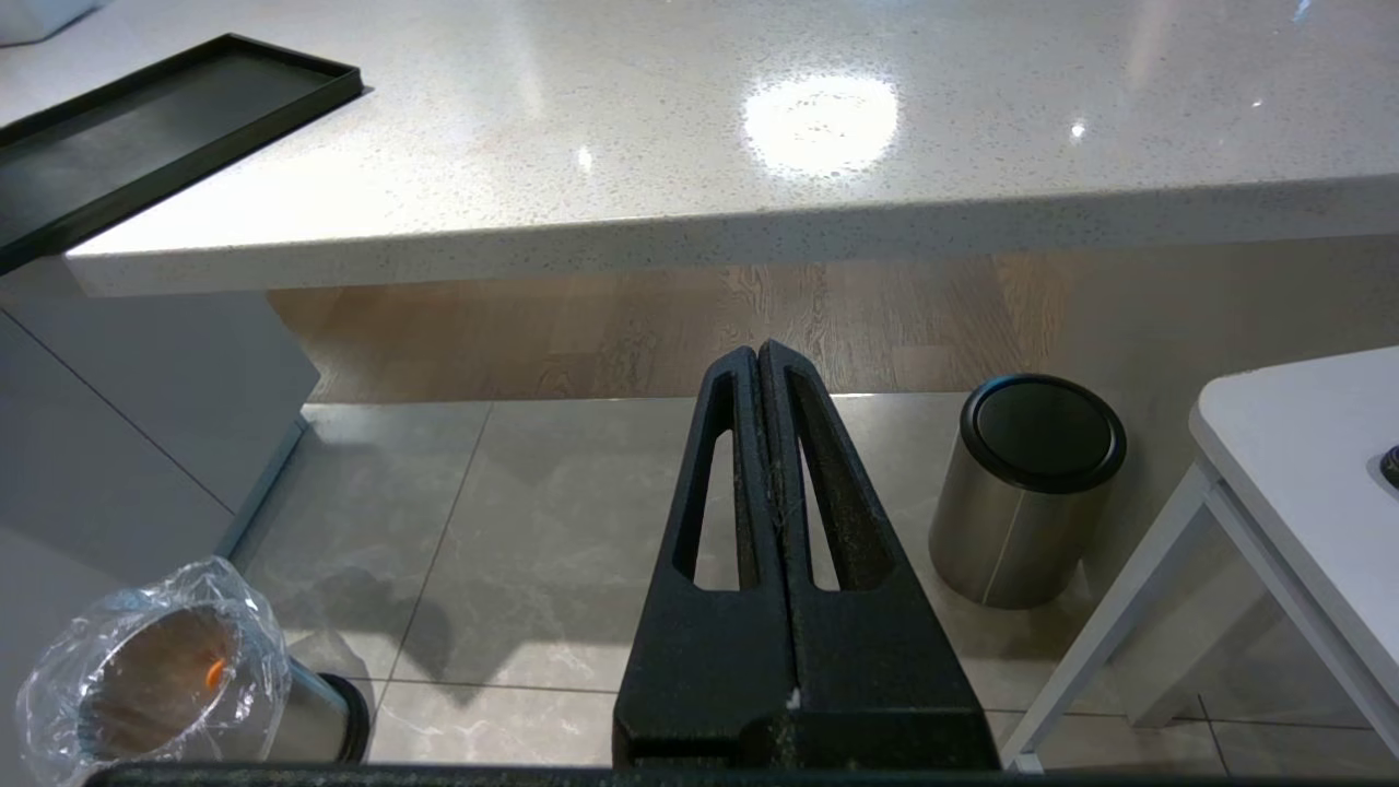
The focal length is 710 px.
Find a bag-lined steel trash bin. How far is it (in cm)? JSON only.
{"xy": [1042, 441], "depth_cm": 91.0}
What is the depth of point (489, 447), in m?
1.40
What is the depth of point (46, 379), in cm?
93.8
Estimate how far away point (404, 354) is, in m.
1.62
